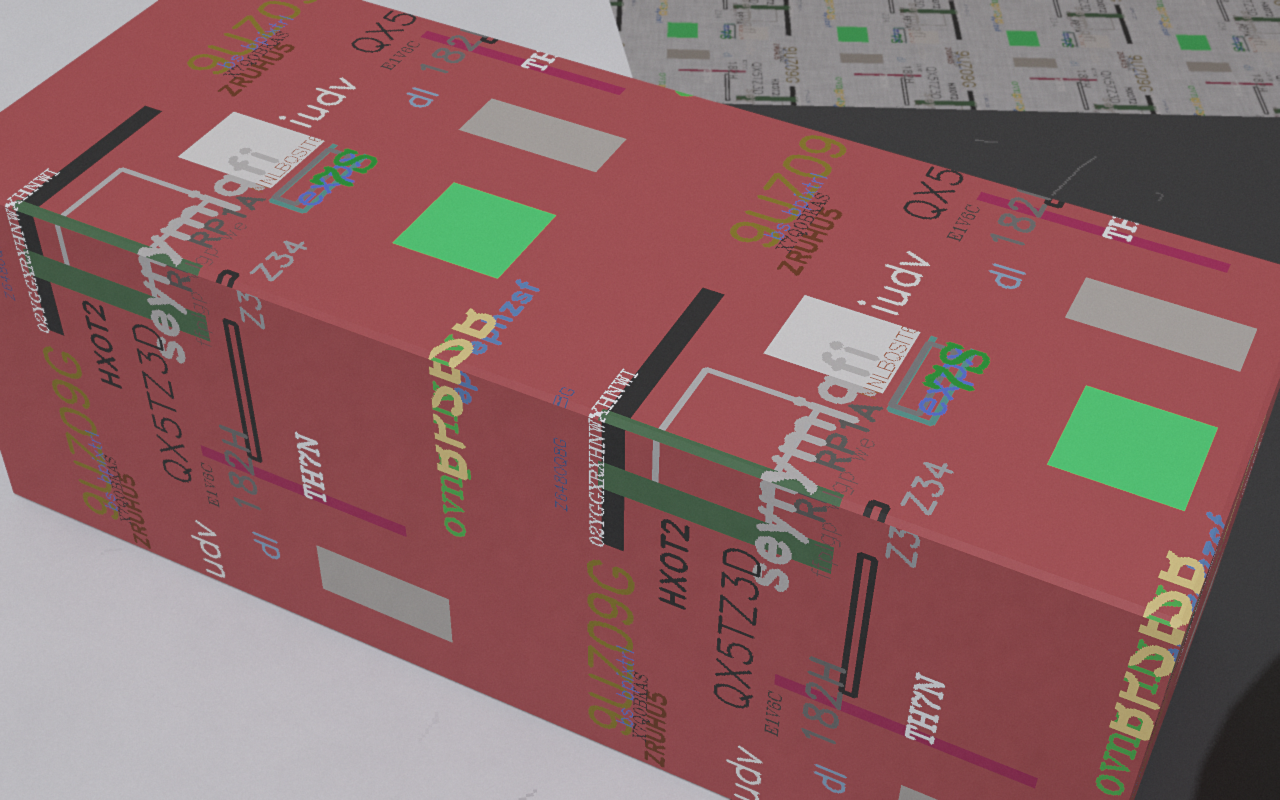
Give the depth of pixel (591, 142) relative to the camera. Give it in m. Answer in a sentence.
The depth at pixel (591, 142) is 0.276 metres.

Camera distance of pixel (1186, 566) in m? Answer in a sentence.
Pixel (1186, 566) is at a depth of 0.212 metres.

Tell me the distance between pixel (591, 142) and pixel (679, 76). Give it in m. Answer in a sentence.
As the crow flies, pixel (591, 142) to pixel (679, 76) is 1.783 metres.

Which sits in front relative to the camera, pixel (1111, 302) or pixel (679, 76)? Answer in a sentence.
Looking at pixel (1111, 302) and pixel (679, 76), the camera sits closer to pixel (1111, 302).

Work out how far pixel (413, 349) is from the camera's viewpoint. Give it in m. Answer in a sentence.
The depth at pixel (413, 349) is 0.240 metres.

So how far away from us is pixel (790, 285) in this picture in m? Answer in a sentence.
The camera sees pixel (790, 285) at a depth of 0.250 metres.

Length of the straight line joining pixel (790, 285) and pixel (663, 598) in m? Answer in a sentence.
The 3D distance between pixel (790, 285) and pixel (663, 598) comes to 0.047 metres.

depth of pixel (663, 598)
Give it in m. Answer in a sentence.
The z-distance from the camera to pixel (663, 598) is 0.247 metres.

